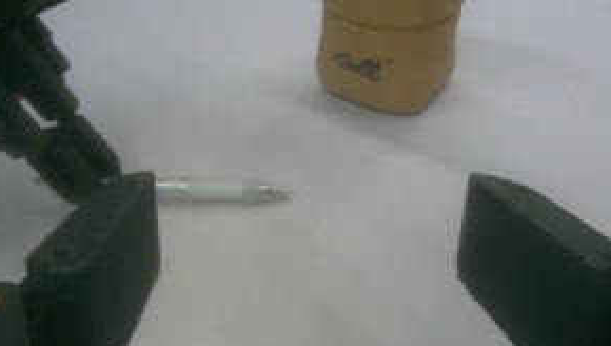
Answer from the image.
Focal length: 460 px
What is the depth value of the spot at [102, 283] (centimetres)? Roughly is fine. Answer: roughly 7cm
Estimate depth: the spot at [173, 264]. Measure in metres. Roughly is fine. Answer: roughly 0.22m
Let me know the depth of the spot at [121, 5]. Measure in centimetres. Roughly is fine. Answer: roughly 45cm
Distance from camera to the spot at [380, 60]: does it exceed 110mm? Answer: yep
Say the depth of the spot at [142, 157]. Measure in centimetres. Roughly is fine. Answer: roughly 28cm
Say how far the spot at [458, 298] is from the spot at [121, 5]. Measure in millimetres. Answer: roughly 425mm
